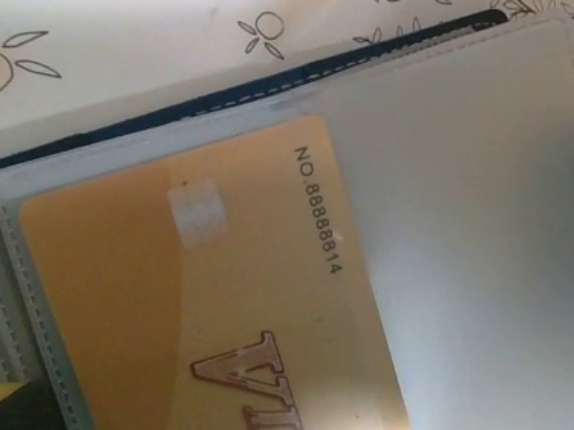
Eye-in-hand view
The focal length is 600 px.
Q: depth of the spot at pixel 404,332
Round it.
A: 10 centimetres
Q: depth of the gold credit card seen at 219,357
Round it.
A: 9 centimetres
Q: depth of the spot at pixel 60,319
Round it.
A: 9 centimetres
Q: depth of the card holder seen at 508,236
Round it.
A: 10 centimetres
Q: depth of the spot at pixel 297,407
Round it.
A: 10 centimetres
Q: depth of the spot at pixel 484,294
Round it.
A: 10 centimetres
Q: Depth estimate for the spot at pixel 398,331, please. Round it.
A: 10 centimetres
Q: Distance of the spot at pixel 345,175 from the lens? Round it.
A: 10 centimetres
